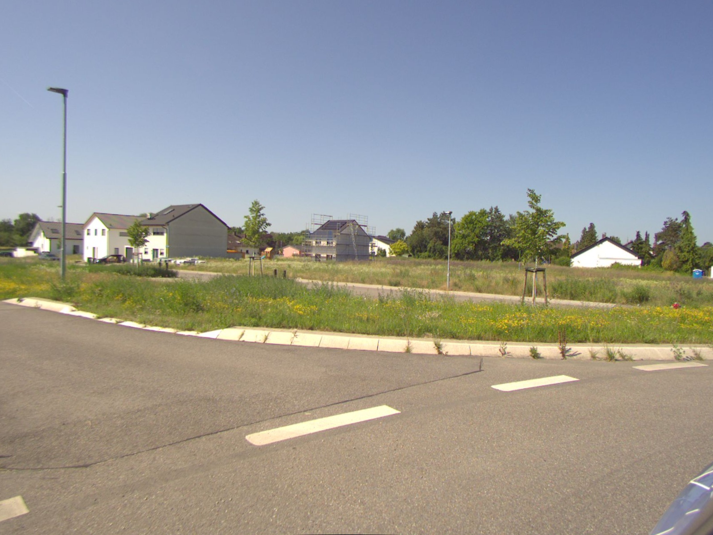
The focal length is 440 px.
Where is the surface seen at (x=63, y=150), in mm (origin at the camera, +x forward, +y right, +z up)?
(14528, -9783, 3745)

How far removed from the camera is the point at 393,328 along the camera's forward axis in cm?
805

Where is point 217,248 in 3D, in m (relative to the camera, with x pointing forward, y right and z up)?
(68.47, -21.71, 2.85)

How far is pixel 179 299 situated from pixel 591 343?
8824 mm

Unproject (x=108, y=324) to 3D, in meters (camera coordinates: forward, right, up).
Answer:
(9.24, -5.23, -1.17)

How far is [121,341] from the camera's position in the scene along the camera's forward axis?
7.47 meters

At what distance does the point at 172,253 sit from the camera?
62536 millimetres

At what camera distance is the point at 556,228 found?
49.3 ft

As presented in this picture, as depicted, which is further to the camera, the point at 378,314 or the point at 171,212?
the point at 171,212

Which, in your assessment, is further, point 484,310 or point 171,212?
point 171,212

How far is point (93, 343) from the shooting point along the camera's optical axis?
7.23m

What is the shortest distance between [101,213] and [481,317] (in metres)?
80.2

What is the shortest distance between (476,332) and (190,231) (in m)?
63.1

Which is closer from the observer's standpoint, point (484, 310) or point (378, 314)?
point (378, 314)

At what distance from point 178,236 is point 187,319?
58744 mm

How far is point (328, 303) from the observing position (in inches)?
401

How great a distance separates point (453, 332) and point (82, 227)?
85.3m

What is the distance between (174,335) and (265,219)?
1675 centimetres

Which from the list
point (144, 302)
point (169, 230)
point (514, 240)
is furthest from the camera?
point (169, 230)

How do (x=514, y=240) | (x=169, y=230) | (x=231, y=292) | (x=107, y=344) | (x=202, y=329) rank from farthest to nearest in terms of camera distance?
(x=169, y=230) > (x=514, y=240) > (x=231, y=292) > (x=202, y=329) > (x=107, y=344)

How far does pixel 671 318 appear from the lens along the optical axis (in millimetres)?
9634

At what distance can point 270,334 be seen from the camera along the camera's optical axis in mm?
7925

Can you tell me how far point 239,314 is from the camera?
9414 mm
